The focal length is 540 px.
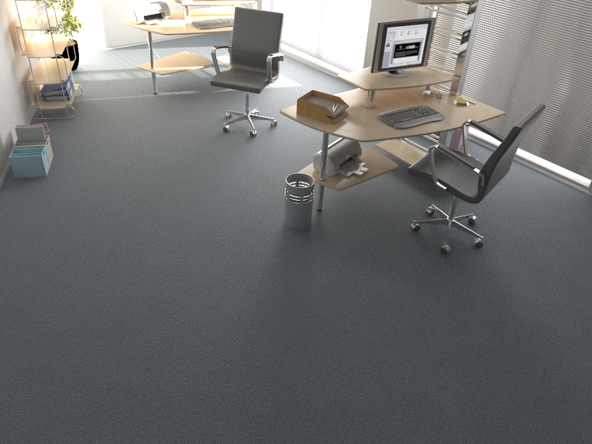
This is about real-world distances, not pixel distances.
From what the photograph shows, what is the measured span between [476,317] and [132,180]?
2858 mm

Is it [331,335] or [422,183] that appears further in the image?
[422,183]

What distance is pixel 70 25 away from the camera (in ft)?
20.0

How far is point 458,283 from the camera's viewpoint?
359 cm

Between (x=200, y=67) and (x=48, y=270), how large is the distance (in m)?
3.23

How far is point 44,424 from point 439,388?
2.00 meters

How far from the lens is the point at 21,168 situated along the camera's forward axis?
171 inches

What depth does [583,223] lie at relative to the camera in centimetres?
427

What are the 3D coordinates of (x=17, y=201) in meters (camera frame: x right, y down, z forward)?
(-2.13, -0.16, 4.11)

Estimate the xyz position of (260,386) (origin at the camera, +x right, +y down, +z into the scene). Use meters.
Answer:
(-0.18, 0.86, 2.83)

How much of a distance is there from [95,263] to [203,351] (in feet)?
3.57

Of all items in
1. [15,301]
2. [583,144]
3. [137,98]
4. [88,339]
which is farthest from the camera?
[137,98]

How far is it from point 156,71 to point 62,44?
0.94m

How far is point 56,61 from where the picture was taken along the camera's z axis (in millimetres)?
5015

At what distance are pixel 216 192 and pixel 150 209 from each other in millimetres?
550

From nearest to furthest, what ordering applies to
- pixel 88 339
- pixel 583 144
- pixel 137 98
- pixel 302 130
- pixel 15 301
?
pixel 88 339, pixel 15 301, pixel 583 144, pixel 302 130, pixel 137 98

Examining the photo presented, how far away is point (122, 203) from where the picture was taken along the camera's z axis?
4.15m

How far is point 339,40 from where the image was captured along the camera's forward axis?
6.51m

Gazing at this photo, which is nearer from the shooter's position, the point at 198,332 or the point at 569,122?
the point at 198,332

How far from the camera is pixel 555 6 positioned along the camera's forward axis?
4431 mm

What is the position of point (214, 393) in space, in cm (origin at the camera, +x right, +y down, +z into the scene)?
(-42, 88, 278)

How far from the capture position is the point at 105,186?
171 inches

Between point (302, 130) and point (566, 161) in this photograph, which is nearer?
point (566, 161)
